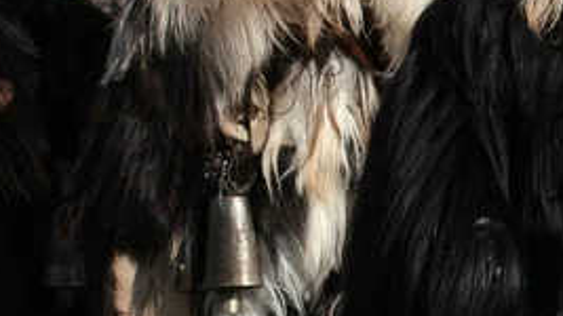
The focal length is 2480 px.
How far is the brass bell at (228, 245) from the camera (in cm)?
612.9
